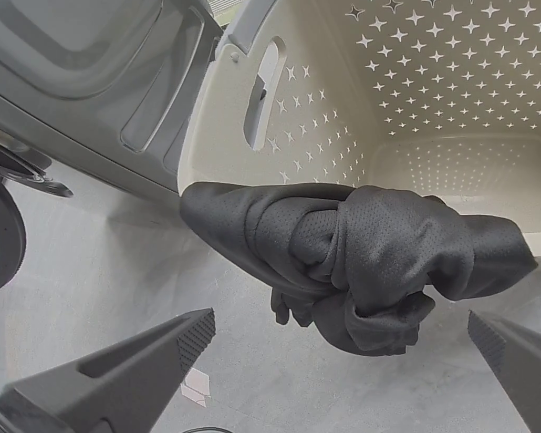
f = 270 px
Calculate the distance from the dark garment at pixel (365, 251) to pixel (155, 75). Round it.
43cm.
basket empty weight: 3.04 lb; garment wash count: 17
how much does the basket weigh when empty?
3.04 lb
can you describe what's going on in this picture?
a bunched-up dark mesh garment is hanging over the edge of a cream laundry basket with star-shaped holes. two grey gripper fingers reach in from the bottom corners, above a grey floor. a grey panel, maybe part of an appliance, is at the upper left.
Let me know the depth of pixel (226, 44). Round it.
17cm.
Would the dark garment at pixel (365, 251) be farther from the viewpoint than pixel (137, 145)?
No.
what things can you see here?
there's a dark garment, a cream basket, two gripper fingers, a grey panel and a grey floor.
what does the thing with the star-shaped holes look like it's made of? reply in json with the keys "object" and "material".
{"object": "basket", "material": "plastic"}
If I drew a straight line from pixel (539, 137) to pixel (528, 212), how long would it be? Round it.
13cm.
